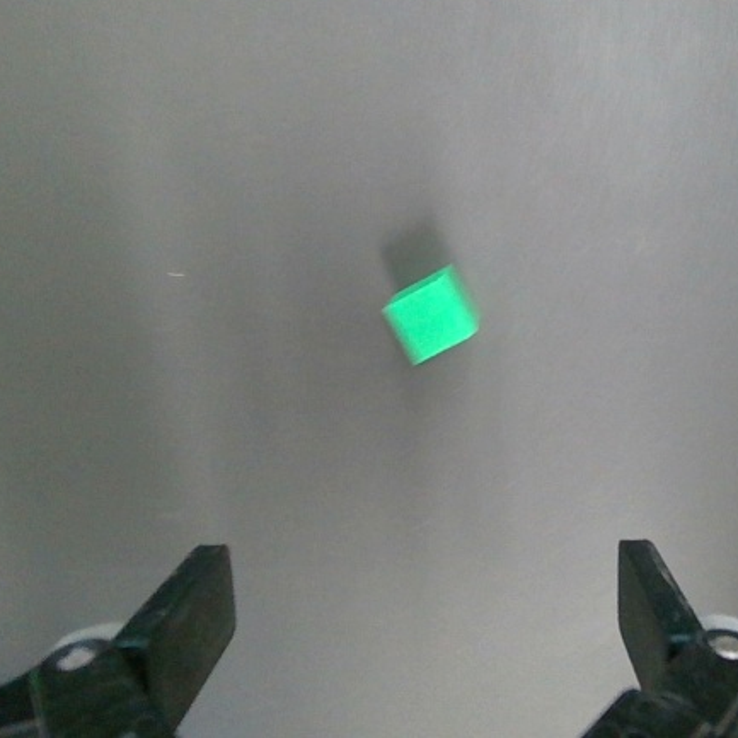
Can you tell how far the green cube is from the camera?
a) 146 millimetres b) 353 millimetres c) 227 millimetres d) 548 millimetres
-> b)
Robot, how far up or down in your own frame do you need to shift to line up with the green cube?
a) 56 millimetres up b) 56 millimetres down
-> a)
